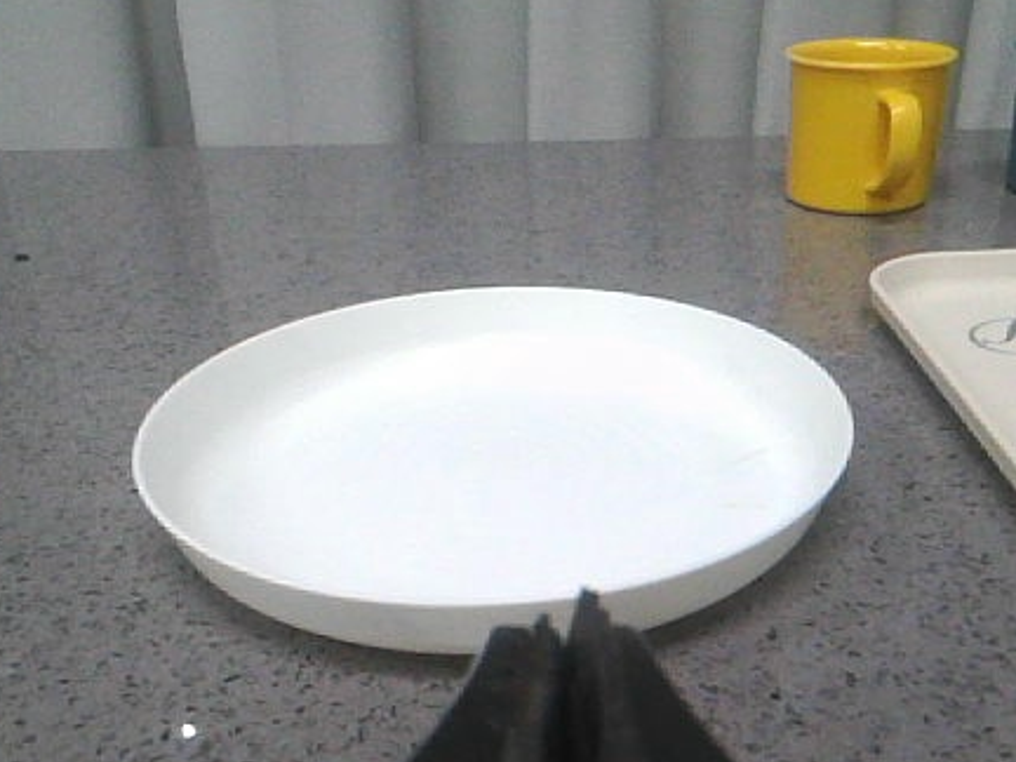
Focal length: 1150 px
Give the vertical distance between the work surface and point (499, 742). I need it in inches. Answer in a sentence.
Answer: It's 3.5 inches up.
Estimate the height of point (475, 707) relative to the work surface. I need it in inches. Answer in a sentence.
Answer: Its height is 3.4 inches.
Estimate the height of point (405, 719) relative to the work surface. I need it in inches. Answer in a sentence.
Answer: It's 0.0 inches up.
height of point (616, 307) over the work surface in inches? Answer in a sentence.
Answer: It's 0.7 inches up.
